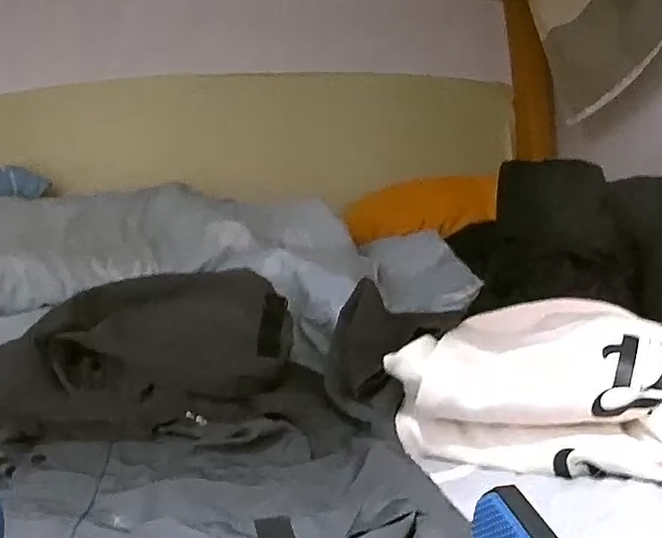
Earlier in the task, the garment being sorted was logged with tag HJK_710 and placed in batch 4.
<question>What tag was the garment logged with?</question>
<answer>HJK_710</answer>
<question>Could you work out the distance between the surface at (445, 99) and the surface at (71, 303)?</question>
<answer>1.060 meters.</answer>
<question>What's the z-distance of the light blue duvet at (20, 274) from the camera?</question>
<answer>0.776 meters.</answer>
<question>Not the pixel distance, the real one: how far is the light blue duvet at (20, 274) from the folded white garment at (545, 385)?</question>
<answer>0.739 meters.</answer>
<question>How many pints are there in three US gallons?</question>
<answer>There are 24 US pints in three US gallons.</answer>
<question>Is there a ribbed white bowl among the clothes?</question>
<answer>No, there isn't one.</answer>
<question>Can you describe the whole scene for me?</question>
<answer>Clothes are piled on what looks like a bed, with a dark grey garment spread across the front and a white garment with black lettering on the right. Behind them are pale blue-grey bedding, an orange pillow-like item and some black fabric, against a wall that is yellowish below and paler above. Blue and black gripper tips show at the bottom edge.</answer>
